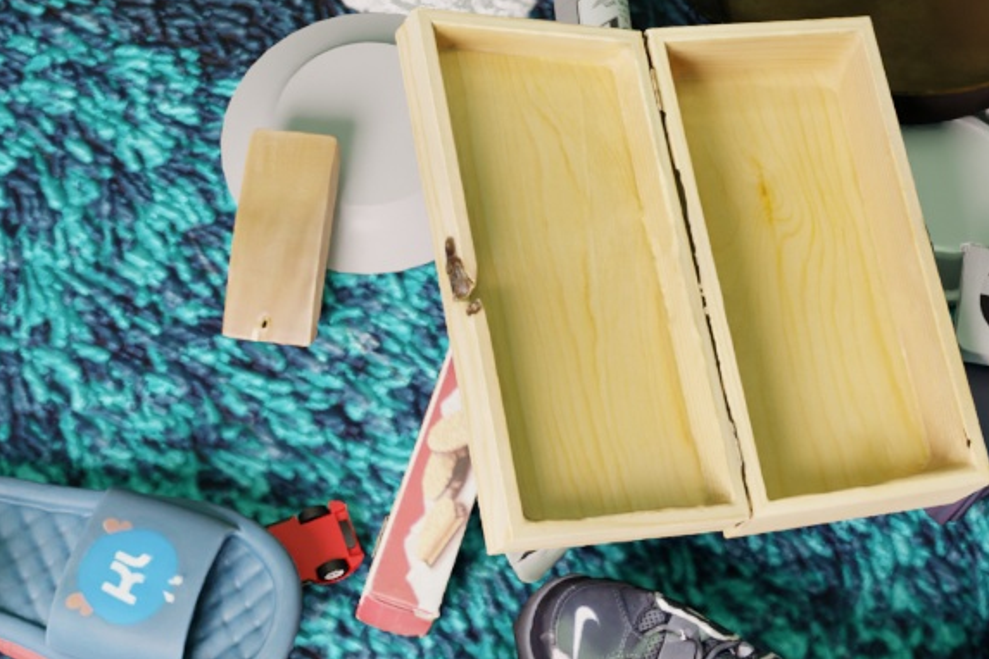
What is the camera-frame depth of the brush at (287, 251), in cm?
86.7
